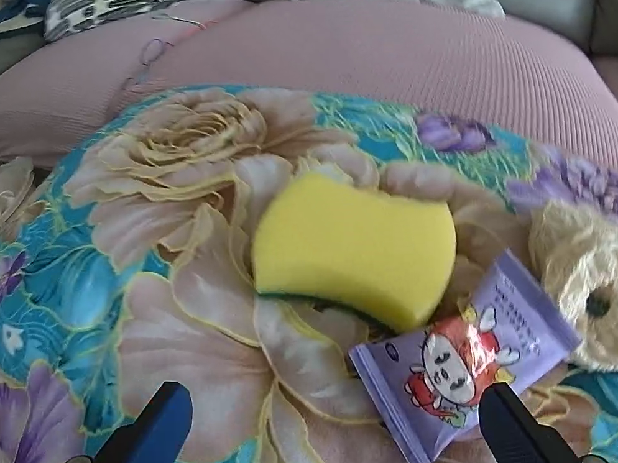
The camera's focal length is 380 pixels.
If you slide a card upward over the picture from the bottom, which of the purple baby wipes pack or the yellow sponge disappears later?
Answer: the yellow sponge
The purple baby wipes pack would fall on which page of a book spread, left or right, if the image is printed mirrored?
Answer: left
